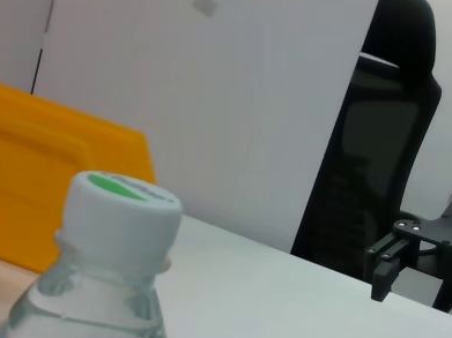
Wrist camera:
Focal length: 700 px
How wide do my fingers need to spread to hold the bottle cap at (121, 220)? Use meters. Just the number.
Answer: 0.031
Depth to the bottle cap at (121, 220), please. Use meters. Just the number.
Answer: 0.183
